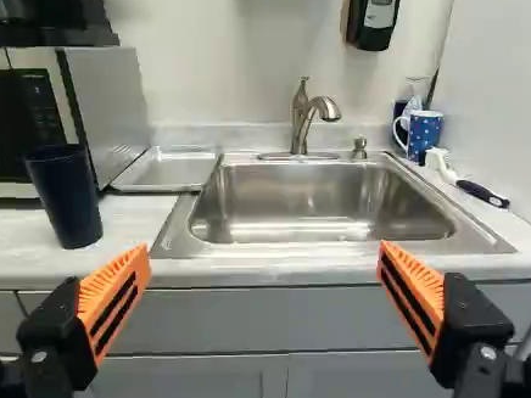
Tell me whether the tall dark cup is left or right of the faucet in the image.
left
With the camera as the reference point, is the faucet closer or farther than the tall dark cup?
farther
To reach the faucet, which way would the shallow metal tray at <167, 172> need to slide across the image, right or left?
right
